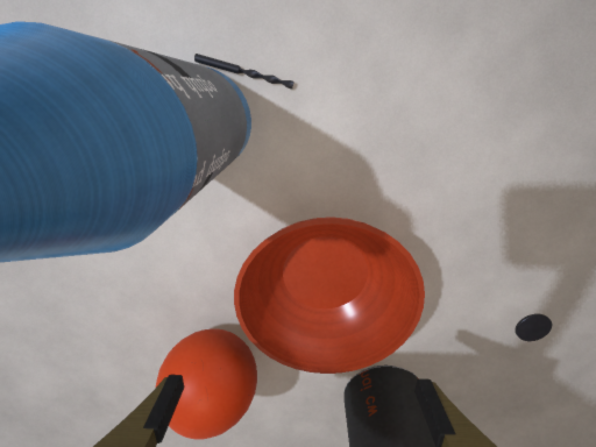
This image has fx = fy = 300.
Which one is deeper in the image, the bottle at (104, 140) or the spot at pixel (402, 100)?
spot at pixel (402, 100)
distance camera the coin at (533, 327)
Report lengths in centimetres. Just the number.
22
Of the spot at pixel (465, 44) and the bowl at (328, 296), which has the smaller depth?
spot at pixel (465, 44)
